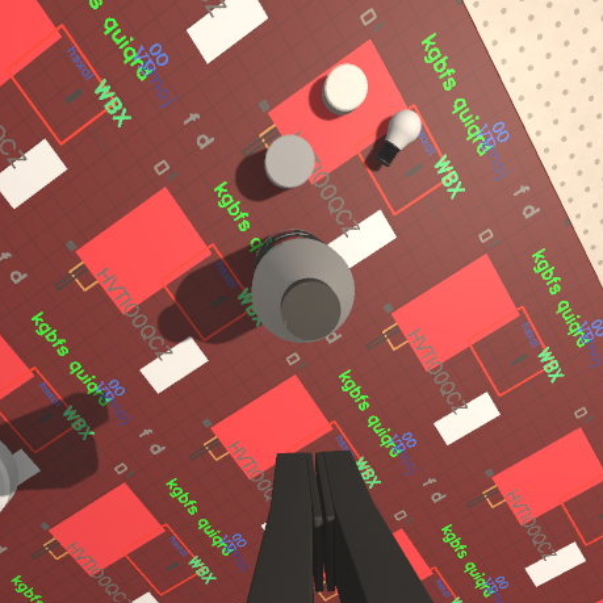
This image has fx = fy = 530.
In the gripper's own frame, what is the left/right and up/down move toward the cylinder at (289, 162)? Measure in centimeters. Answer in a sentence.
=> Shift 0.0 cm left and 10.7 cm up.
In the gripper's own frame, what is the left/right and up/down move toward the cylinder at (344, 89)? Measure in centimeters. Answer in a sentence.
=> Shift 3.9 cm right and 15.6 cm up.
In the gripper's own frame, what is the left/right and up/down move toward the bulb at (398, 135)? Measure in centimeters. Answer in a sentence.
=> Shift 8.0 cm right and 12.6 cm up.
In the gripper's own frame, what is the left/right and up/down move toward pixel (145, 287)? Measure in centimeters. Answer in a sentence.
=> Shift 11.7 cm left and 1.1 cm up.
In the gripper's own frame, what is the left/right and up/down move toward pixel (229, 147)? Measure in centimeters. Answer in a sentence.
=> Shift 4.6 cm left and 11.9 cm up.
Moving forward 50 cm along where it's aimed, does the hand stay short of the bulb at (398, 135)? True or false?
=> false
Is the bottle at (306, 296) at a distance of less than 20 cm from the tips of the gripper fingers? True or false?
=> true
